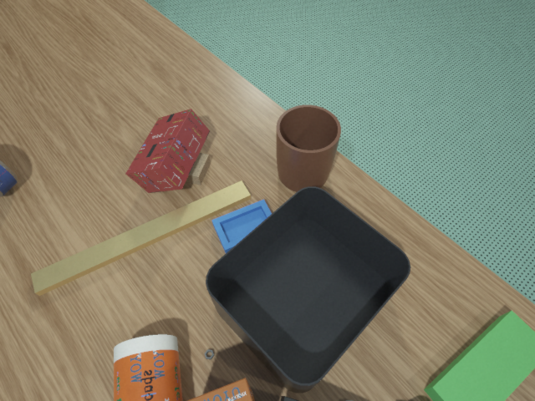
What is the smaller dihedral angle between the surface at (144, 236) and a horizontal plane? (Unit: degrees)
0
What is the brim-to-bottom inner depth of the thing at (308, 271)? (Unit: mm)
80
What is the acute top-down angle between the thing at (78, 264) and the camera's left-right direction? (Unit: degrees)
29
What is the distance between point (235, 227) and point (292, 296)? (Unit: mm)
121
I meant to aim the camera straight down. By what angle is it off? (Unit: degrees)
32
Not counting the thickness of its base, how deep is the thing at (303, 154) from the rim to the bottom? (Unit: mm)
94
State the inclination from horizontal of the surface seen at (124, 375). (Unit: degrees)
27
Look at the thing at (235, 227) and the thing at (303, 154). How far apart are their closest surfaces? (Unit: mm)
44
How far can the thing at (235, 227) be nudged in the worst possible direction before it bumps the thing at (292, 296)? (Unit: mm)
5
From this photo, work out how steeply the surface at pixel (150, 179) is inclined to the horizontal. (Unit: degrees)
90
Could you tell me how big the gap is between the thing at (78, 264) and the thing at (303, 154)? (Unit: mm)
52
